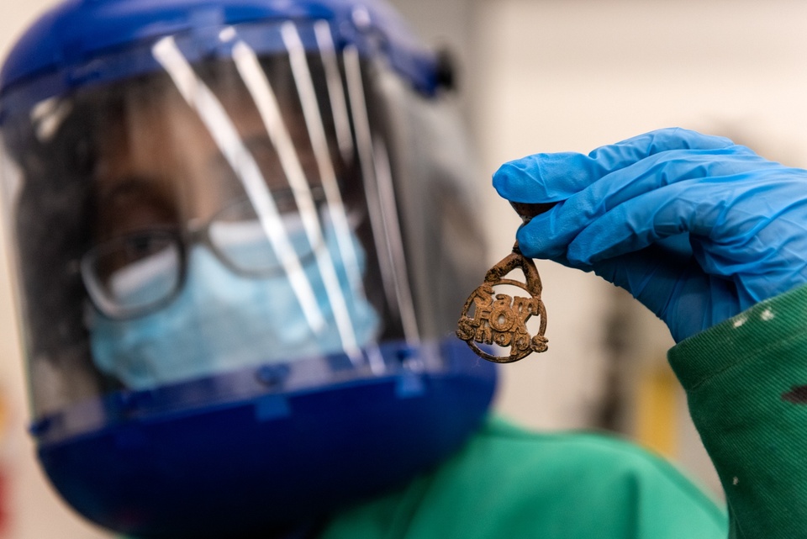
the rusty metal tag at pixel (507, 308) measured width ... 0.031 m
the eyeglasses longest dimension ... 0.134 m
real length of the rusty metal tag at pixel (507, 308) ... 0.064 m
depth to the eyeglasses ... 0.557 m
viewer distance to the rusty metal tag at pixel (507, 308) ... 0.414 m
